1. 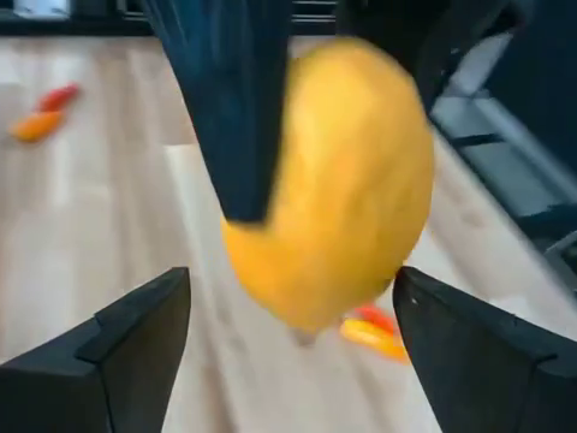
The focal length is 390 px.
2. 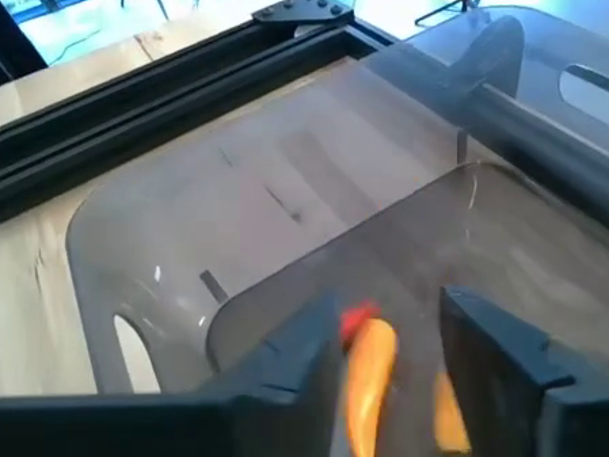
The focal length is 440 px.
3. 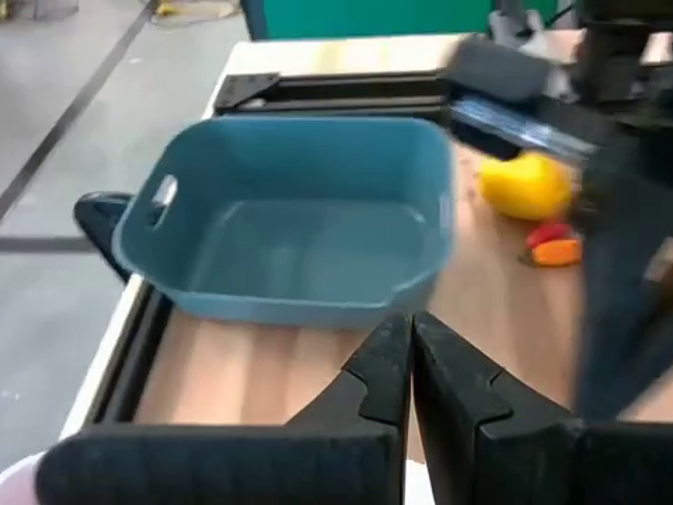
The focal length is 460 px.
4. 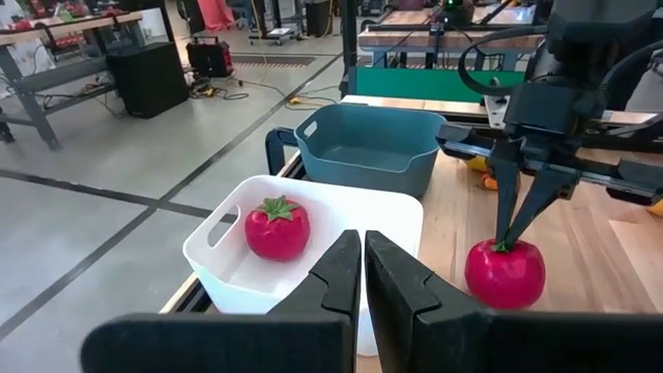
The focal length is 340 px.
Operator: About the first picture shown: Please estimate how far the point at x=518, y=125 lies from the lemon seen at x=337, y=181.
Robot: 242.5 centimeters.
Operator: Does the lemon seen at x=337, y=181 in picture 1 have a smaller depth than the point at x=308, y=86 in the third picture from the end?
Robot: Yes.
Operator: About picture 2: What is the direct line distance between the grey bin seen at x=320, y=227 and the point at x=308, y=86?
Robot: 12.9 centimeters.
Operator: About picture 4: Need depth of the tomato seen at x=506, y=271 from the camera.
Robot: 27.9 centimeters.
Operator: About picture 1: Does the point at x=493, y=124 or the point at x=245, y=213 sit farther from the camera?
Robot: The point at x=493, y=124.
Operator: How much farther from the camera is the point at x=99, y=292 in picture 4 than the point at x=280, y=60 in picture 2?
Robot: 115.2 centimeters.
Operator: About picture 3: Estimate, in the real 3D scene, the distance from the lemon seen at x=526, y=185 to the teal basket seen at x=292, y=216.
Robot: 18.3 centimeters.
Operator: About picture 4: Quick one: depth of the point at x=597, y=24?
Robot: 23.0 centimeters.
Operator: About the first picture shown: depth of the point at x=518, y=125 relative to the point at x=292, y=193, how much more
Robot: 205.3 centimeters.
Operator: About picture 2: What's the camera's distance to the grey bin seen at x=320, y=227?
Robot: 22.9 centimeters.
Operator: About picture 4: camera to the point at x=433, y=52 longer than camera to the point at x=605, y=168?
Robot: Yes.
